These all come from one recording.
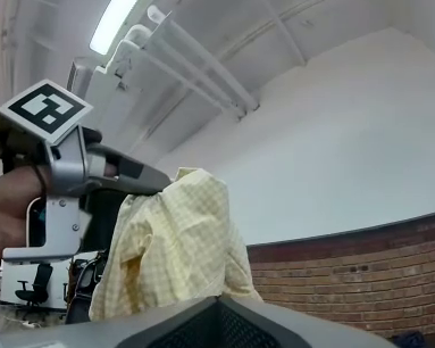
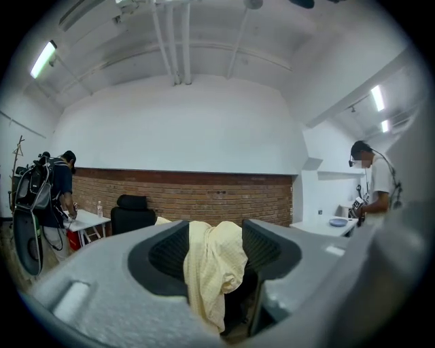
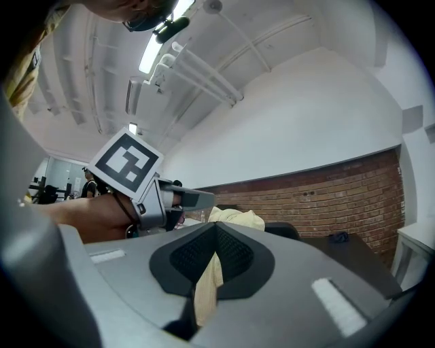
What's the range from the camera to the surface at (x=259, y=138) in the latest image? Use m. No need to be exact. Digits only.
1.2
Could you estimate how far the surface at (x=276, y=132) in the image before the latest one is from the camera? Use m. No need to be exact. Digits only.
1.3
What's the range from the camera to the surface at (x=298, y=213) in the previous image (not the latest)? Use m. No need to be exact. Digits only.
1.2
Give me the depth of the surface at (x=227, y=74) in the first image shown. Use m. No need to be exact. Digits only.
1.5
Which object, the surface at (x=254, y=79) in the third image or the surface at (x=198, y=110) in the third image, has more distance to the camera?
surface at (x=198, y=110) in the third image
